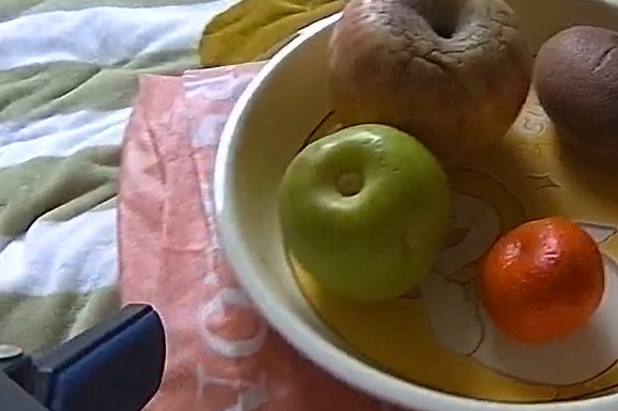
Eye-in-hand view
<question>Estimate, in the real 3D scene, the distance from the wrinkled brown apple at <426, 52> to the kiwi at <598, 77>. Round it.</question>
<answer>The distance is about 0.07 metres.</answer>
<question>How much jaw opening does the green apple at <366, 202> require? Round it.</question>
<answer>roughly 0.05 metres</answer>
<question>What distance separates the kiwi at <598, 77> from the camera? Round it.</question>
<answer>Close to 0.28 metres.</answer>
